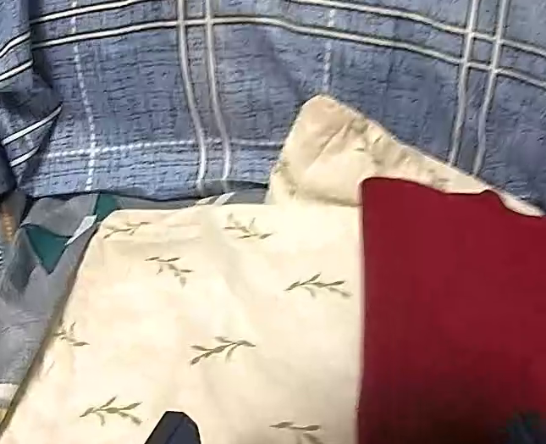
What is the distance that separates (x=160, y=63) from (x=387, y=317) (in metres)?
0.181

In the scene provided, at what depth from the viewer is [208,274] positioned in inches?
8.90

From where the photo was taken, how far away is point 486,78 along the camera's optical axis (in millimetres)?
236

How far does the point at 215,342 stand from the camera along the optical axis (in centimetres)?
19.7

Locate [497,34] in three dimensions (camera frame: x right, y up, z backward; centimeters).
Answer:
(10.6, 9.5, -22.8)

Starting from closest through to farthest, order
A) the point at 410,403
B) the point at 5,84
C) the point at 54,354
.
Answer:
the point at 410,403
the point at 54,354
the point at 5,84

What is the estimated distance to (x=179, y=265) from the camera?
0.231 m

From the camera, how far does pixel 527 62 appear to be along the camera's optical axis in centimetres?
22.8

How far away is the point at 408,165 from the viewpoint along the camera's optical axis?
0.802ft

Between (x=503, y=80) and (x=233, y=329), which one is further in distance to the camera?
(x=503, y=80)

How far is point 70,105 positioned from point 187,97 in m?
0.081

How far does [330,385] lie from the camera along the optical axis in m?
0.179

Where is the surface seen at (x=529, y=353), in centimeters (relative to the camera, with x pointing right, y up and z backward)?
(8.9, -4.5, -16.1)

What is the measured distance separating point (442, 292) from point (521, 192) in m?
0.115

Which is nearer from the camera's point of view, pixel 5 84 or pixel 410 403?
pixel 410 403

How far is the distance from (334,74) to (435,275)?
11.9 centimetres

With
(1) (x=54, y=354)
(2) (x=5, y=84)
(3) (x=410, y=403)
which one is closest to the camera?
(3) (x=410, y=403)

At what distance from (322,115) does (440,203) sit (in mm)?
68

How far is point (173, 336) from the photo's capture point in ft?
0.655

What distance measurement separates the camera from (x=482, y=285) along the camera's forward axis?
182 millimetres

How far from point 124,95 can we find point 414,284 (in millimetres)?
194

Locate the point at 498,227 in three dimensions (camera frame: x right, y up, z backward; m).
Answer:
(0.093, -0.001, -0.202)
